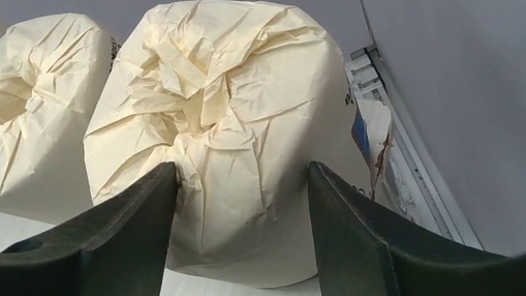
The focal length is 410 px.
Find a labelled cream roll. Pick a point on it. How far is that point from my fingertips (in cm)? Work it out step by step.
Where the fingertips would meet: at (241, 170), depth ≈ 14.9 cm
Labelled cream roll: at (13, 160), depth ≈ 19.5 cm
Ahead = object depth - fingertip depth = 19.5 - 14.9 = 4.6 cm
Right of the fingertips ≈ -11.0 cm
Down from the fingertips ≈ 0.1 cm
Distance = sqrt(ahead^2 + right^2 + down^2) = sqrt(4.6^2 + (-11.0)^2 + 0.1^2) = 11.9 cm
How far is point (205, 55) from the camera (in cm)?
16.3
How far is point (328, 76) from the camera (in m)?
0.147
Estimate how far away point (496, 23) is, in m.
0.177
